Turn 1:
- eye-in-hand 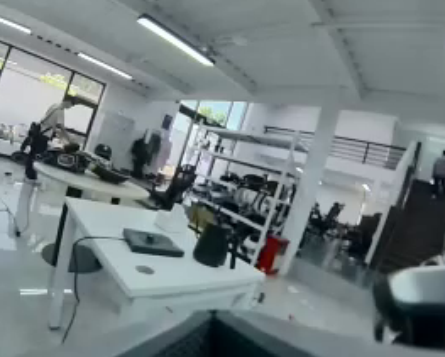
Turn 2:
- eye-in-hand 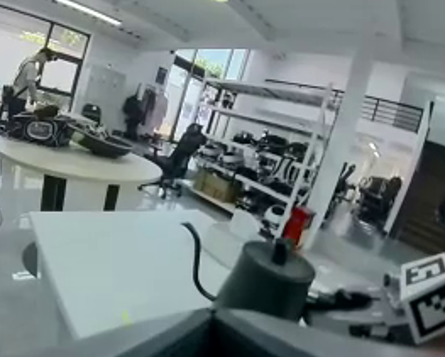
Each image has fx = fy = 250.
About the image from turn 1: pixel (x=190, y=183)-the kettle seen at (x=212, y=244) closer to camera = The kettle seen at (x=212, y=244)
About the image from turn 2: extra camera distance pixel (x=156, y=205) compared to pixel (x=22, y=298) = 6.6 feet
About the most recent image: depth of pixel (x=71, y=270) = 1.3 feet
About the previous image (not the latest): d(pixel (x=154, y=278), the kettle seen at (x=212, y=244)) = 0.9 feet
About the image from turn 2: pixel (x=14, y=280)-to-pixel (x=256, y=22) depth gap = 7.2 feet
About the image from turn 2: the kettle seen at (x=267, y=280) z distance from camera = 1.0 feet
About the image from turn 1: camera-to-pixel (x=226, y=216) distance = 12.9 feet
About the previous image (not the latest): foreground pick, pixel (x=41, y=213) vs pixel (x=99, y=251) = Pixel (x=99, y=251)
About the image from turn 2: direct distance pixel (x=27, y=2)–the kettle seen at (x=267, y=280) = 19.2 feet
